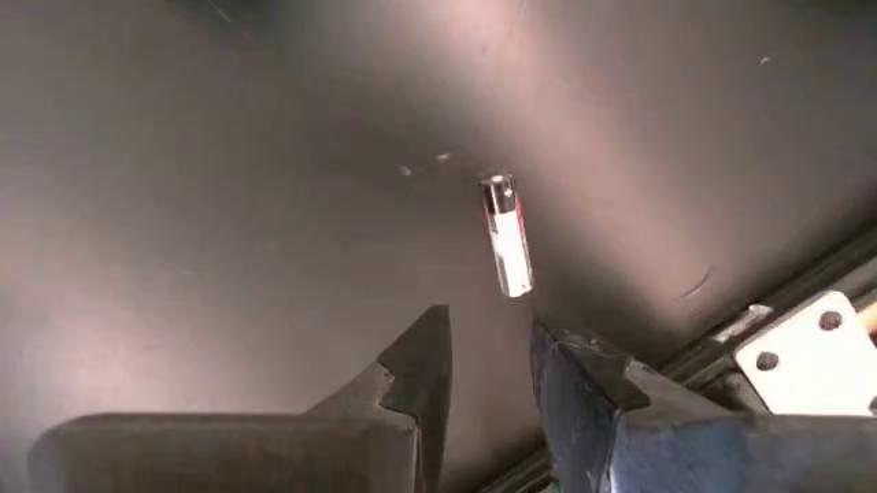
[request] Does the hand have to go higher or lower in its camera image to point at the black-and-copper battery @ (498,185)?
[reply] up
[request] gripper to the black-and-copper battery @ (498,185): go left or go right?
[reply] right
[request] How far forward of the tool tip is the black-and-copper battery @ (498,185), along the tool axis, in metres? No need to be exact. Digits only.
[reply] 0.09
